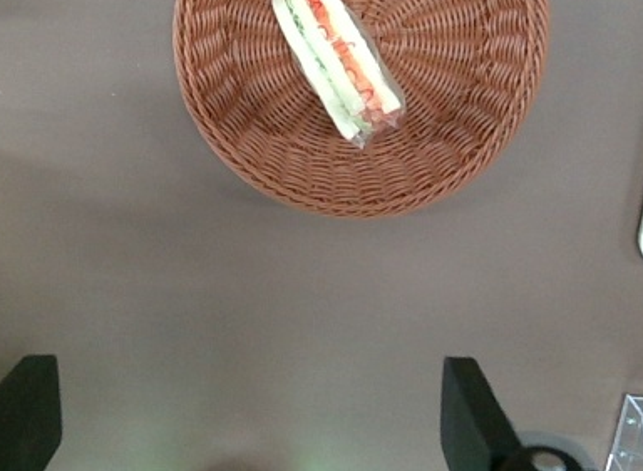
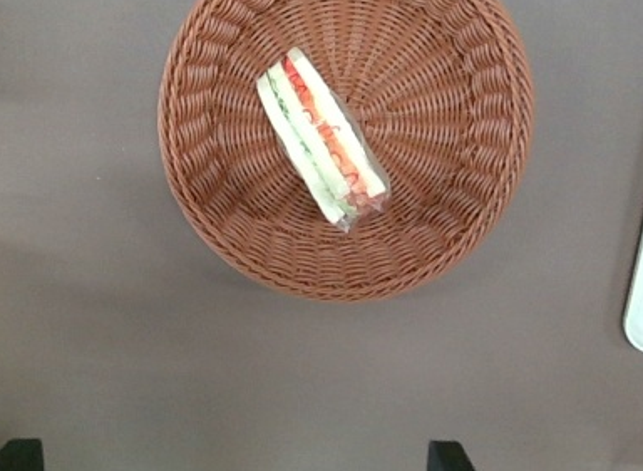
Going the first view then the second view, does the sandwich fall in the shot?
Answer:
Yes
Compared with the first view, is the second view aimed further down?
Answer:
No
